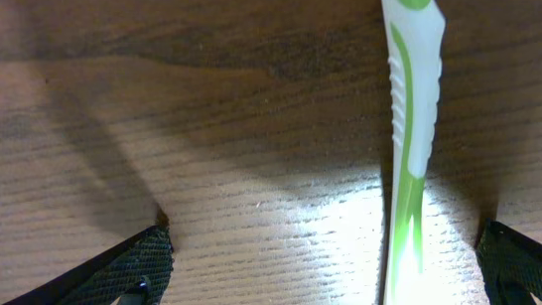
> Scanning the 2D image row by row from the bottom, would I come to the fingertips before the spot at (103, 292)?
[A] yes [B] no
B
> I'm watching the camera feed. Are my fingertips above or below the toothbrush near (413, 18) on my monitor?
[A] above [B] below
B
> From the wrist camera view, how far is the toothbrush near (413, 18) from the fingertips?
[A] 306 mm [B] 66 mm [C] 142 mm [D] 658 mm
B
